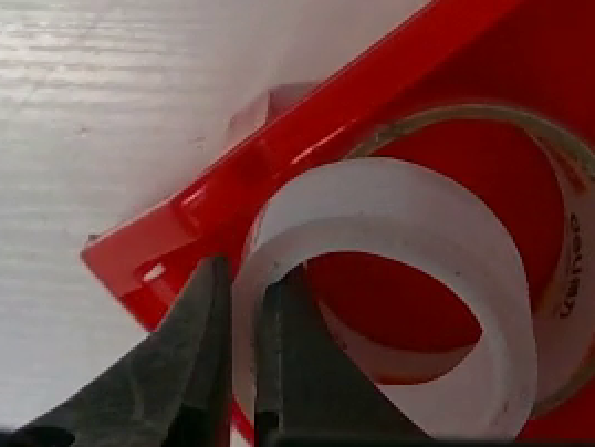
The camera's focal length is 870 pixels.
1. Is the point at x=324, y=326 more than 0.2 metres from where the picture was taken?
no
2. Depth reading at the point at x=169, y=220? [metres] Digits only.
0.176
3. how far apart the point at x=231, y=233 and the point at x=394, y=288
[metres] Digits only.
0.077
